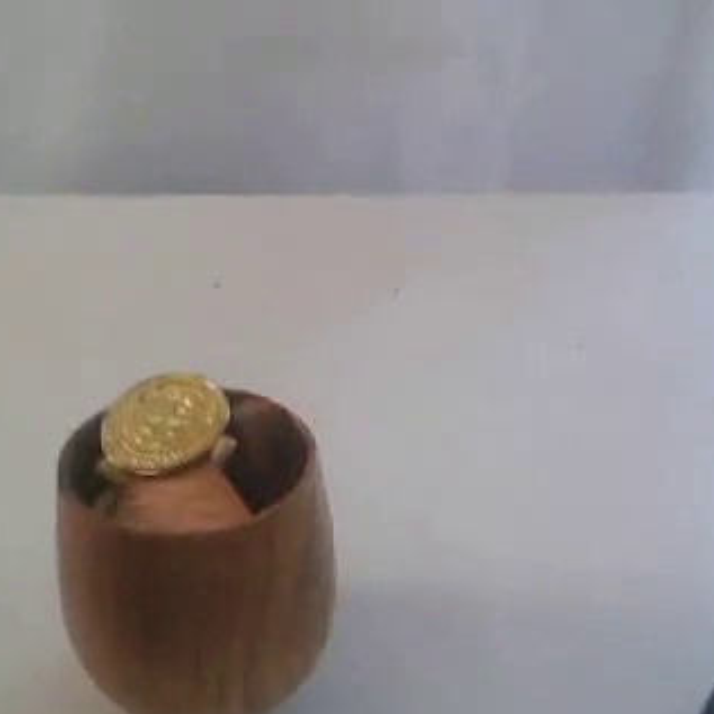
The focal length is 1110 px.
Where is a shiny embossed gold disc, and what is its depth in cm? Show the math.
Location: (170, 422)
Endpoints: (102, 424), (226, 424)
Apparent size = 226 - 102 = 124 px
Real size ~ 3.3 cm
Depth = focal length * real size / apparent size = 1110 * 3.3 / 124 = 29.5 cm
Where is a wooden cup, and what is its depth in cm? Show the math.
Location: (194, 629)
Endpoints: (62, 588), (332, 549)
Apparent size = sqrt((332 - 62)**2 + (588 - 549)**2) = 273 px
Real size ~ 6.8 cm
Depth = focal length * real size / apparent size = 1110 * 6.8 / 273 = 27.6 cm
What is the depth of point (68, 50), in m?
0.615
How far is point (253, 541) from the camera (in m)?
0.255
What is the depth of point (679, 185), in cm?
63.1
